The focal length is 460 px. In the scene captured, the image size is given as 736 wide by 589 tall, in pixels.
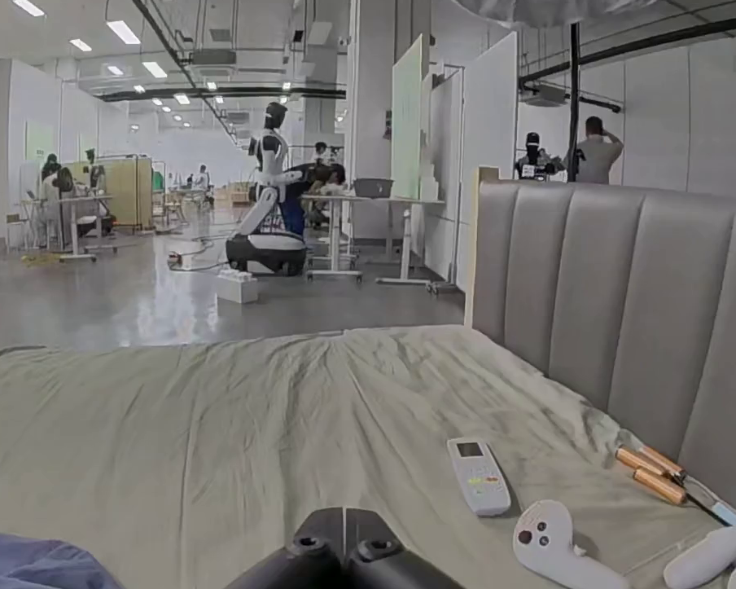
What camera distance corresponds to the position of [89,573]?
316 millimetres

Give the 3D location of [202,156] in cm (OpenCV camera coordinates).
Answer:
(-248.5, -210.7, 653.1)

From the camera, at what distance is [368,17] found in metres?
5.410

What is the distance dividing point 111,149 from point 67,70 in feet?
5.956

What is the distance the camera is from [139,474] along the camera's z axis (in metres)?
0.477

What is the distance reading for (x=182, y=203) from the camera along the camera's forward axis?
20.647 ft

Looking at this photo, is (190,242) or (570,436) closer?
(570,436)

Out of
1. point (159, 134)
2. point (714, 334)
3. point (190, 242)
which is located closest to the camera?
point (714, 334)

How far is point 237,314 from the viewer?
2.931 m

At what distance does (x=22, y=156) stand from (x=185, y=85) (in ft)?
9.188

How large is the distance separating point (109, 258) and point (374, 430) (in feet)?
16.950

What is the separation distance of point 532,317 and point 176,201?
6414mm

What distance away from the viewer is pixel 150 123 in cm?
636.7

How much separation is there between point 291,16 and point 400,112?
4.045 m

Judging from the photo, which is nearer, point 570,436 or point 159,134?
point 570,436

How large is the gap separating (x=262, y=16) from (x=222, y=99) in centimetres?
167.2

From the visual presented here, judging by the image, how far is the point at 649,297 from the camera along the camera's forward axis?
0.559 meters

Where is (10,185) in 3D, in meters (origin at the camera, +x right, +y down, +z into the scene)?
(-5.080, -1.640, 5.220)

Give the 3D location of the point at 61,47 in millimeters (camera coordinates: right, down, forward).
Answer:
(-4951, -4139, 5805)

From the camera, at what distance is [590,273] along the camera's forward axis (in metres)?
0.675

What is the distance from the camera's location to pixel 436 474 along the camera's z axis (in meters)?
0.519

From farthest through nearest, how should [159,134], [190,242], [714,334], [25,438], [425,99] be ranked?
1. [159,134]
2. [190,242]
3. [425,99]
4. [25,438]
5. [714,334]

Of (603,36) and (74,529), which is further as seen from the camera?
(603,36)
